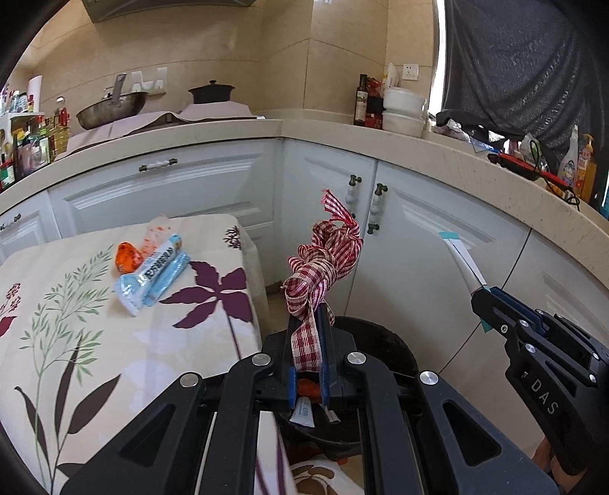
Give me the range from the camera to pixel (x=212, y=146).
59.7 cm

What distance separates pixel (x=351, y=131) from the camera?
45.5 cm

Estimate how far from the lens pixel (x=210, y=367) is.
17.0 cm

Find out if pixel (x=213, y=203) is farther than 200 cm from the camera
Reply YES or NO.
NO

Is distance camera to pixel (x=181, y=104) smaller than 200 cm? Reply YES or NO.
YES

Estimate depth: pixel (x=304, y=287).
10.1 cm

